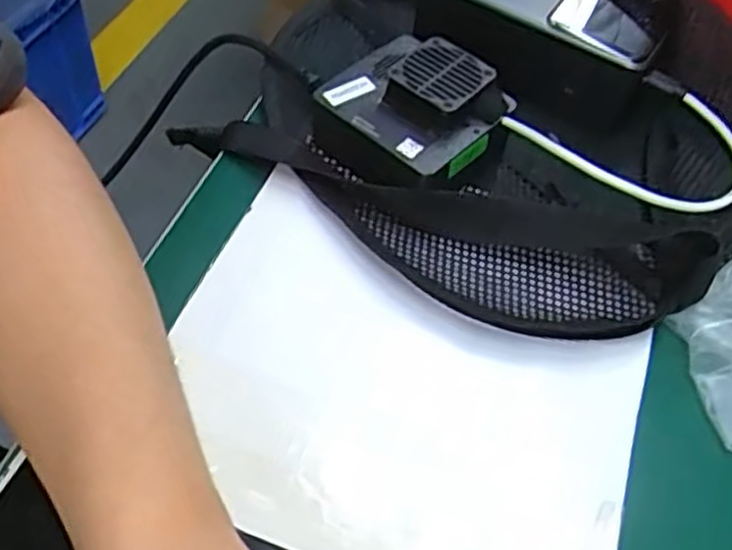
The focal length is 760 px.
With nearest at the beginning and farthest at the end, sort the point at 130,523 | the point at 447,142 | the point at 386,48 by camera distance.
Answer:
the point at 130,523 → the point at 447,142 → the point at 386,48

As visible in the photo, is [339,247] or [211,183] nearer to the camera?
[339,247]

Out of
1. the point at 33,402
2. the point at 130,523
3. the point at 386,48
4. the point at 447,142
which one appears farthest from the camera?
the point at 386,48

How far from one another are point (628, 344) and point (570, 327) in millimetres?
27

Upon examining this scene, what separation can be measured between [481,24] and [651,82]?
0.093m

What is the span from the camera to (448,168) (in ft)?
1.158

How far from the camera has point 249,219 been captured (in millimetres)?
365

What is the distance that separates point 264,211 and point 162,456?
6.68 inches

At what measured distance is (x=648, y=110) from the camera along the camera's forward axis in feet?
1.268

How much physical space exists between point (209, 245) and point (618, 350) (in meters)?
0.194

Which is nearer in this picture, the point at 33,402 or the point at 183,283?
the point at 33,402

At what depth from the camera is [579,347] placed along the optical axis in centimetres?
33.2

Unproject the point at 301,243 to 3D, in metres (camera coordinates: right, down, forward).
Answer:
(-0.030, -0.015, 0.355)

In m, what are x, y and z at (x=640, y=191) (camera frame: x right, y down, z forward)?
(0.120, -0.037, 0.332)

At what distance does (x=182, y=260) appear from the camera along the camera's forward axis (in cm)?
36.5

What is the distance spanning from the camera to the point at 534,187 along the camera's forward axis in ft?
1.240

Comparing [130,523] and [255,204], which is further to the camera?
[255,204]

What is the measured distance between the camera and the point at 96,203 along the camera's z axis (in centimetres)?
31.1

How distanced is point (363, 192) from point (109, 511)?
0.198 m

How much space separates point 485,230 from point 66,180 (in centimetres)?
18.3

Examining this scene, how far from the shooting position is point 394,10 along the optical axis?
44.6 centimetres

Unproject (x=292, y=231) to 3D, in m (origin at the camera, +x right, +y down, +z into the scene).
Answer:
(-0.035, -0.021, 0.358)

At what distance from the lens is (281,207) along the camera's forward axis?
0.366m
